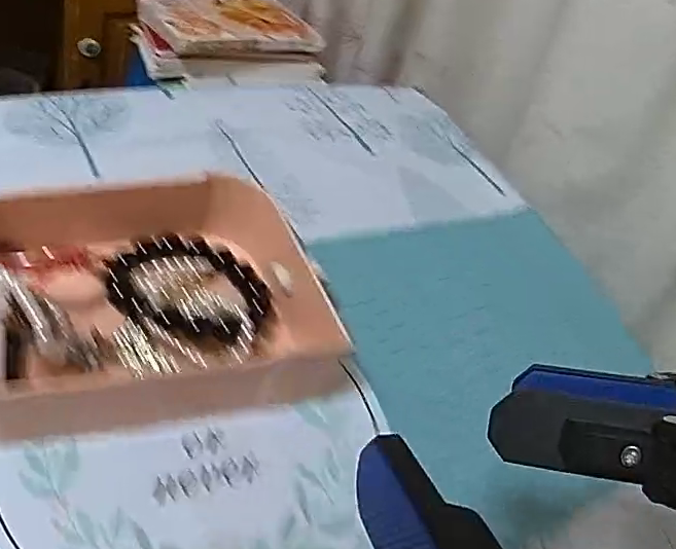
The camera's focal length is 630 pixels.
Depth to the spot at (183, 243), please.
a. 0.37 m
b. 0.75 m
a
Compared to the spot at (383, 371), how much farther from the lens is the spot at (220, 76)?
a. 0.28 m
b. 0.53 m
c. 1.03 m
b
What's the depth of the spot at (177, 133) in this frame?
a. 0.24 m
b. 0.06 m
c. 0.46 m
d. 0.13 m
c
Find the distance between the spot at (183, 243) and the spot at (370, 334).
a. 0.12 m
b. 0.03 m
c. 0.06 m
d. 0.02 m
a
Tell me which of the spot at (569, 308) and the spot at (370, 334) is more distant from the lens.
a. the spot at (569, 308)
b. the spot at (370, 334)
a
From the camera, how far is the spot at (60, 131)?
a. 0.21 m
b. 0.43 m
b
